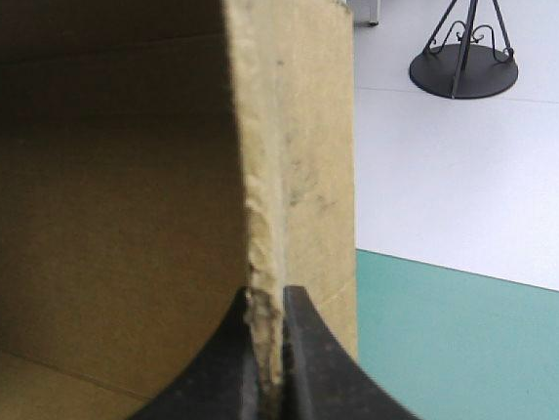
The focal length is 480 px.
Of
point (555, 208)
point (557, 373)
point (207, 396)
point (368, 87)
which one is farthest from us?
point (368, 87)

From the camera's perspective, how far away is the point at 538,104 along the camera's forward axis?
2208mm

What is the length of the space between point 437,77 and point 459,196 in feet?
2.72

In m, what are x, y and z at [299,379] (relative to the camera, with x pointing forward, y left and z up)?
(0.080, -0.003, -0.028)

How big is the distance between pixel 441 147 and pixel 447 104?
1.082 ft

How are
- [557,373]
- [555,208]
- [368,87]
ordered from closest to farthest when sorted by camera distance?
[557,373] → [555,208] → [368,87]

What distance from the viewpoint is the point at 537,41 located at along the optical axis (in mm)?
2564

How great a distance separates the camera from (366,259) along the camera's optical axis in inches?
25.73

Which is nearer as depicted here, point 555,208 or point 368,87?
point 555,208

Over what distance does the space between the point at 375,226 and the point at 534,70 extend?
1.28 meters

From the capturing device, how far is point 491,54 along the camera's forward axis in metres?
2.52

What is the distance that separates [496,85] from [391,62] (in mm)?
549

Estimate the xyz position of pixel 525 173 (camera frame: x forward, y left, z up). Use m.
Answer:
(1.920, -0.958, 0.144)

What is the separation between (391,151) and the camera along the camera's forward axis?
6.905 feet

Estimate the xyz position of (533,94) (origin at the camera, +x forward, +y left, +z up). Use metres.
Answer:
(2.264, -1.170, 0.536)

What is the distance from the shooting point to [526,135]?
2.07 meters

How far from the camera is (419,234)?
1780 millimetres

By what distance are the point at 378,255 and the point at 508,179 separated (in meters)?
1.48

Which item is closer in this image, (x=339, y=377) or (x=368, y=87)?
(x=339, y=377)

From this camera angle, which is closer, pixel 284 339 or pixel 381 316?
pixel 284 339

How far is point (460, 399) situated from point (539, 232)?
4.599ft

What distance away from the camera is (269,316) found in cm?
9.5

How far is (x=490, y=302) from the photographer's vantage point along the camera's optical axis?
1.942 feet
